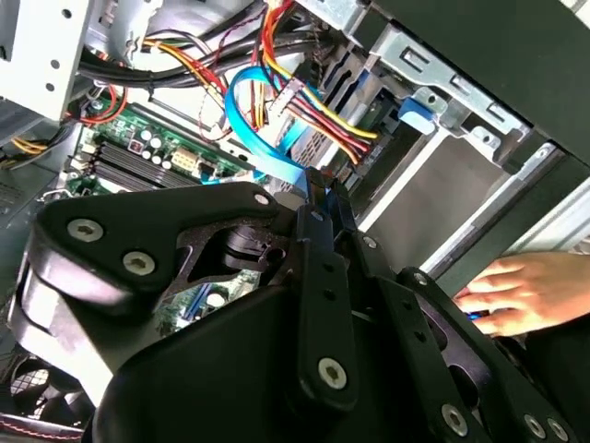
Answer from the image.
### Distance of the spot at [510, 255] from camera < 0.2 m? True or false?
false

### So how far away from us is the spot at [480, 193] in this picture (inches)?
8.2 in

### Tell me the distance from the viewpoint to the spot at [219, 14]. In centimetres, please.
27.1 cm

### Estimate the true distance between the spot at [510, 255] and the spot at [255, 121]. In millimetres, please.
351 mm

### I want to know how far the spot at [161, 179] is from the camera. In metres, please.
0.323 m

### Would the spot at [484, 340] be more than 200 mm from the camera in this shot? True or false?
false

